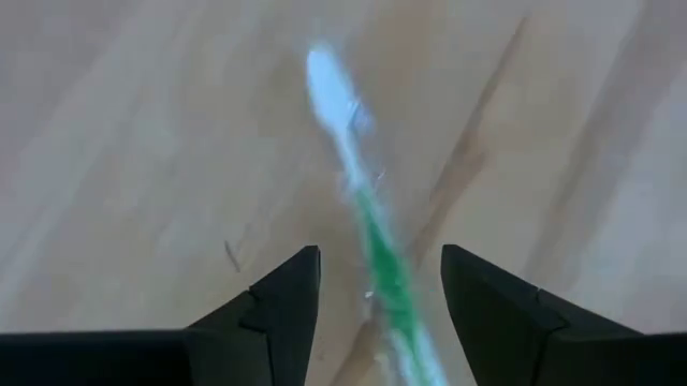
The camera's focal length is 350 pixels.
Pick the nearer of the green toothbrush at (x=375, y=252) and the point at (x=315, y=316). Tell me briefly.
The nearer one is the point at (x=315, y=316).
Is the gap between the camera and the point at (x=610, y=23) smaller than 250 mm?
yes
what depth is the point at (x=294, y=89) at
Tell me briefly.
Roughly 140 mm.
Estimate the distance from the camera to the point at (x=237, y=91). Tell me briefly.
Maybe 137 mm.
